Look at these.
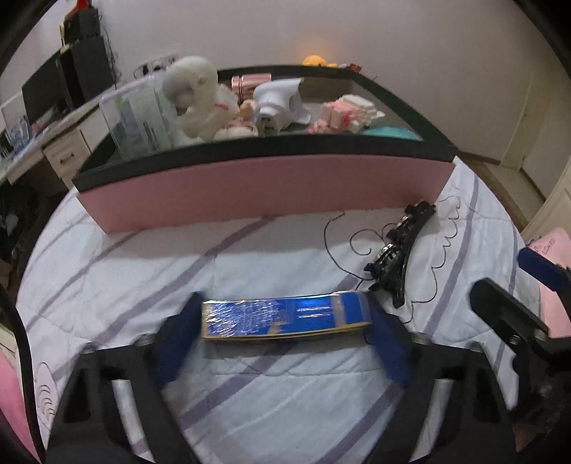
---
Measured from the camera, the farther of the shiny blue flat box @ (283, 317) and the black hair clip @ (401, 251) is the black hair clip.
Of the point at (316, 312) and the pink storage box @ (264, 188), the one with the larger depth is the pink storage box @ (264, 188).
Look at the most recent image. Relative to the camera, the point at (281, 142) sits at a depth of 0.10 m.
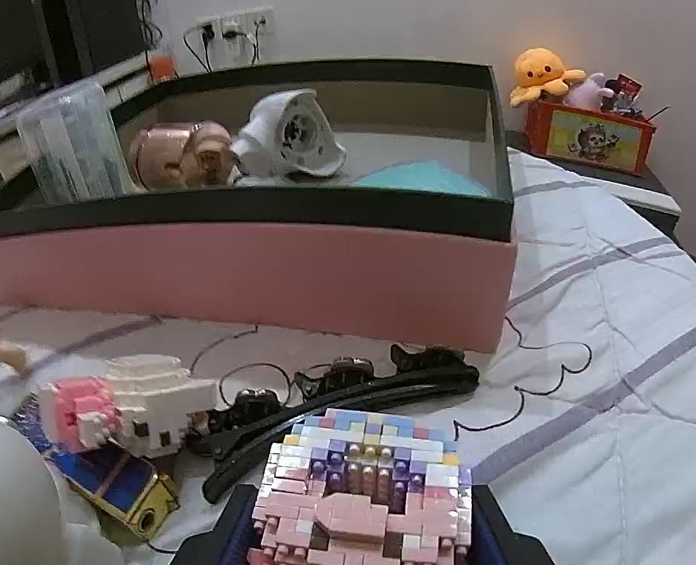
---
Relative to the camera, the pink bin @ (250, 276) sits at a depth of 0.16 m.
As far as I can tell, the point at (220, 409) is 0.14 m from the camera.
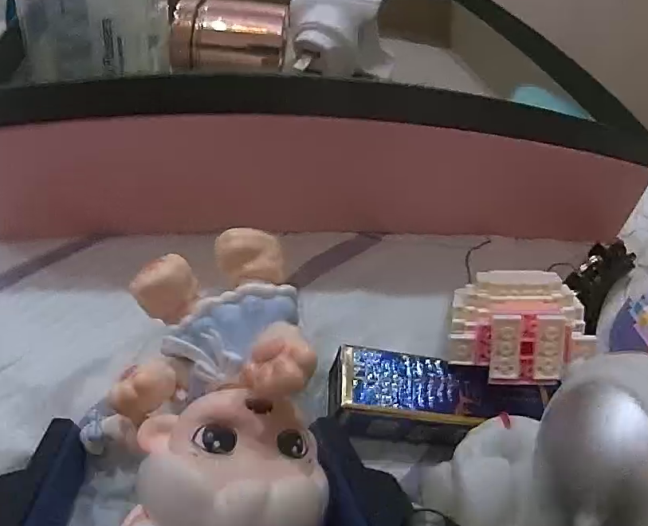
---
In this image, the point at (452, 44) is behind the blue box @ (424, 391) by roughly 0.22 m.
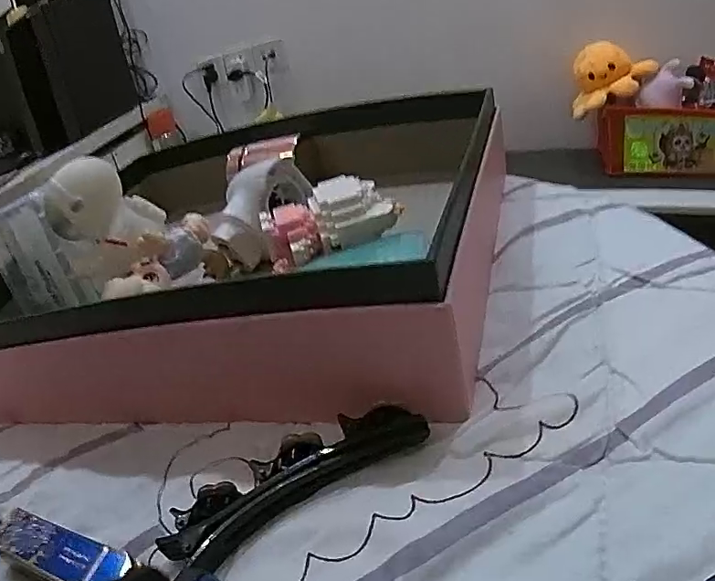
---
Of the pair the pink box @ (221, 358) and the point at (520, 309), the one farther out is the point at (520, 309).
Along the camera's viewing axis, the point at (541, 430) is 0.16 m out.
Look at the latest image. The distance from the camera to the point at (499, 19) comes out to 1.16 m.
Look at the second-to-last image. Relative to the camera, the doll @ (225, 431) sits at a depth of 0.08 m.
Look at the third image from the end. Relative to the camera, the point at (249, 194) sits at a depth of 0.14 m.
